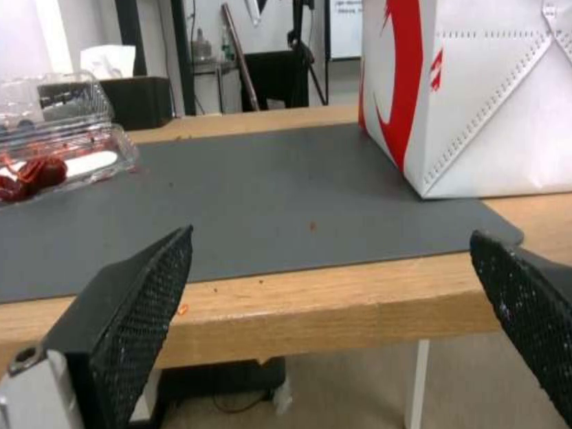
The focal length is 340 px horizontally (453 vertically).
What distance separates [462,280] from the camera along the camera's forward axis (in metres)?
0.174

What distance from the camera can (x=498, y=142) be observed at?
251 mm

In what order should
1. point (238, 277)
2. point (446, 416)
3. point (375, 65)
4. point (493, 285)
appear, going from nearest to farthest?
point (493, 285) → point (238, 277) → point (375, 65) → point (446, 416)

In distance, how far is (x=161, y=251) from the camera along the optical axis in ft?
0.329

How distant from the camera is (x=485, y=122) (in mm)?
248

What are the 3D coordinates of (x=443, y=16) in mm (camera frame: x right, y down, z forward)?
(112, -106, 233)

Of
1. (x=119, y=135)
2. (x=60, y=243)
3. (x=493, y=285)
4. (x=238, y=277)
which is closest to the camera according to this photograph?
(x=493, y=285)

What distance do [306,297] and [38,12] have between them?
819 millimetres

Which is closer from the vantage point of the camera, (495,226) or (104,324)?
(104,324)

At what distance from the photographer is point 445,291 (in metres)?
0.170

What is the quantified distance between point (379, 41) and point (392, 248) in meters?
0.195

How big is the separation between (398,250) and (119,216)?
249 mm

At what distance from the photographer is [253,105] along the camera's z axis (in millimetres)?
2708

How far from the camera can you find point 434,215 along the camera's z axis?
0.798 ft

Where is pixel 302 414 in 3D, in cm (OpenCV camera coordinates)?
(5.6, 50.1, 110.0)

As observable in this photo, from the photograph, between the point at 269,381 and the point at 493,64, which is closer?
the point at 493,64

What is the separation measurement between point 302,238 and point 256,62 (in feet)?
8.900

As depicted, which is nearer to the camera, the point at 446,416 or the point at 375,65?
the point at 375,65

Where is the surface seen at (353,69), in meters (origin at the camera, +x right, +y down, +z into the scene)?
(0.550, -0.875, 2.687)

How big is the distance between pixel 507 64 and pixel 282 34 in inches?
104.93

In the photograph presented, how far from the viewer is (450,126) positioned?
0.251 meters

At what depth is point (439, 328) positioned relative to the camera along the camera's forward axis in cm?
16.9

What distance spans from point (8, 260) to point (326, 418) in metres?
1.006
